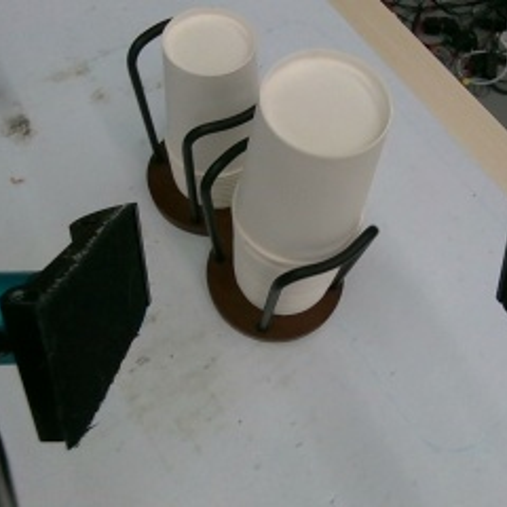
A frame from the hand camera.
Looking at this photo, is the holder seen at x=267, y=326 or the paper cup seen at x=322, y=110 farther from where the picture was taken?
The holder, I'd say.
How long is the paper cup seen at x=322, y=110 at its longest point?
Somewhere around 4.1 inches.
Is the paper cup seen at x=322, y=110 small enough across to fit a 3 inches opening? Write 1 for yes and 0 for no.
1
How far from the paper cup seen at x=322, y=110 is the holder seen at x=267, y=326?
My estimate is 7.1 inches.
